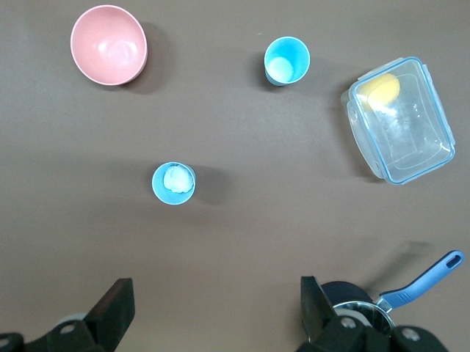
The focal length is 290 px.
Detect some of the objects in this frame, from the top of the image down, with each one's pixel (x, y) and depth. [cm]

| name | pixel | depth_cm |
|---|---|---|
| pink bowl | [109, 45] | 53.4 |
| blue cup | [286, 59] | 53.9 |
| yellow lemon | [377, 93] | 50.4 |
| clear plastic food container | [400, 127] | 52.3 |
| white crumpled ball | [177, 178] | 56.6 |
| blue cup | [166, 196] | 54.4 |
| saucepan with blue handle | [347, 298] | 55.2 |

